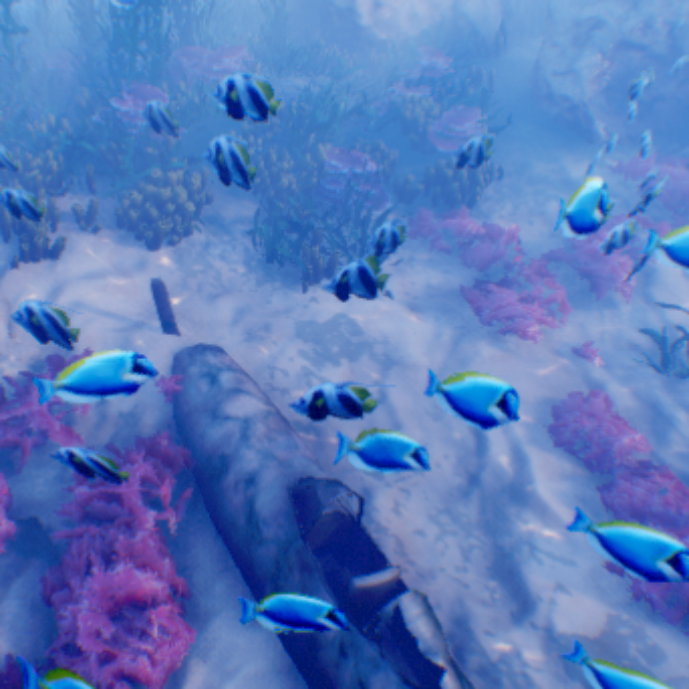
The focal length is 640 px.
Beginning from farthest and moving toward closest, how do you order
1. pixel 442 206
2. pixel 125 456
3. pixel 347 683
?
pixel 442 206 → pixel 125 456 → pixel 347 683

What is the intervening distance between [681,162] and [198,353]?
10099mm

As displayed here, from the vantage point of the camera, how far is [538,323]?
1042 cm

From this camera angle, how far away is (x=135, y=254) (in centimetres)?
1012

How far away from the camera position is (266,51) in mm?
14058

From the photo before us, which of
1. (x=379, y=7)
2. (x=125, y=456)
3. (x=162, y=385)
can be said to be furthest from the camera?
(x=379, y=7)

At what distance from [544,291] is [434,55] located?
6.49 meters

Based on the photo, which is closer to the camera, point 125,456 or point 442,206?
point 125,456

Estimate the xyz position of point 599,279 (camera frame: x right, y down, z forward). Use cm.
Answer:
(408, -110, 1123)

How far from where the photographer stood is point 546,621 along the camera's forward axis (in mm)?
6786

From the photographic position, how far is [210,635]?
6.10m

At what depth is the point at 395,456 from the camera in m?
5.15

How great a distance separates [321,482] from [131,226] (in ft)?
19.9

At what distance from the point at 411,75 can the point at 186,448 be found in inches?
432

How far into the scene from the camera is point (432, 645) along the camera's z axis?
5339 millimetres

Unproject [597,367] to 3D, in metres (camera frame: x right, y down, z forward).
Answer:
(3.72, 0.33, 10.37)

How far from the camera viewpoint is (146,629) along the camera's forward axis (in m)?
5.78

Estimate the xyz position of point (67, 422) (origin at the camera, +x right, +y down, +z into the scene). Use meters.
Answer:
(-3.48, 0.97, 7.69)

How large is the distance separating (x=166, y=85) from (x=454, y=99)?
6.12 m

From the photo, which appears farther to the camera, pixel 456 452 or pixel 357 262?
pixel 456 452

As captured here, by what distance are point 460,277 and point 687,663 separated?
21.3 feet

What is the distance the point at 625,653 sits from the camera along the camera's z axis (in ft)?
21.7

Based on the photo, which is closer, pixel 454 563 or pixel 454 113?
pixel 454 563
